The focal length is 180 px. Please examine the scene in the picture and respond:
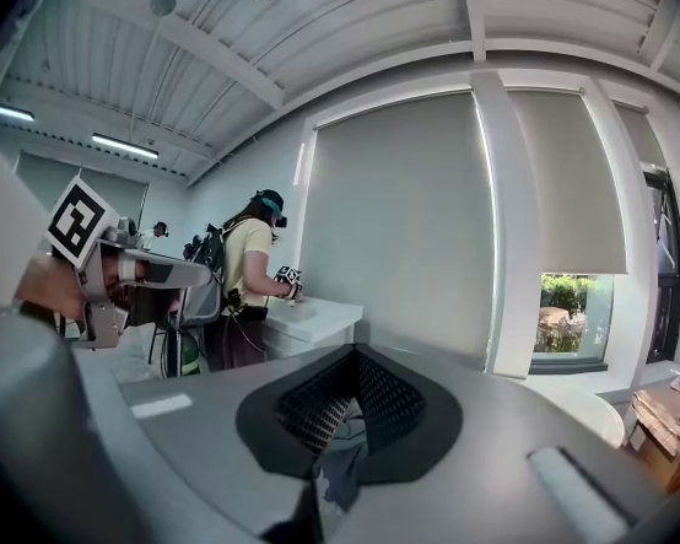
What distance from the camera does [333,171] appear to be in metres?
1.566

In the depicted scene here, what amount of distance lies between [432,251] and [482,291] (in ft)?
1.342

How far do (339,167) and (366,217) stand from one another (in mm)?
588

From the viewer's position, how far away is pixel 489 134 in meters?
0.789

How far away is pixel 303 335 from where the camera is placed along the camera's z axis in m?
0.817

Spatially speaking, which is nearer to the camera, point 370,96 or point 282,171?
point 370,96

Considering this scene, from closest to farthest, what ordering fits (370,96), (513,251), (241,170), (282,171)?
(513,251), (370,96), (282,171), (241,170)

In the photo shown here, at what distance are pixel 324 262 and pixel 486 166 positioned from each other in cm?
142.8

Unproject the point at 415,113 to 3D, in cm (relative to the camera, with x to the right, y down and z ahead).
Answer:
(60.4, -130.2, 114.7)

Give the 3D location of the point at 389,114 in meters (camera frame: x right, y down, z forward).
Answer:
(0.414, -1.372, 1.269)

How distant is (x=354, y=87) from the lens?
1.279 meters

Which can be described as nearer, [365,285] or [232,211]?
[365,285]

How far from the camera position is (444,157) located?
105.1cm

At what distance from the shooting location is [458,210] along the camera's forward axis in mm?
1025

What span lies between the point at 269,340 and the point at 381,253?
2.986 feet

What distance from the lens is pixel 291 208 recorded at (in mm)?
1645

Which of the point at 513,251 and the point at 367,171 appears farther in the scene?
the point at 367,171

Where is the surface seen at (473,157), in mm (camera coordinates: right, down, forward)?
(902, -771, 947)

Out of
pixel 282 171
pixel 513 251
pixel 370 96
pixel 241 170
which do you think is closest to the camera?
pixel 513 251

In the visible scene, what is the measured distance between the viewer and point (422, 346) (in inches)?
44.81

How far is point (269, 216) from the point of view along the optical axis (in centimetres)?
92.1

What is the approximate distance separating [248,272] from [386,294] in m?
0.904

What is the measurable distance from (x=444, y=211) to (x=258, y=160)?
2.263 metres
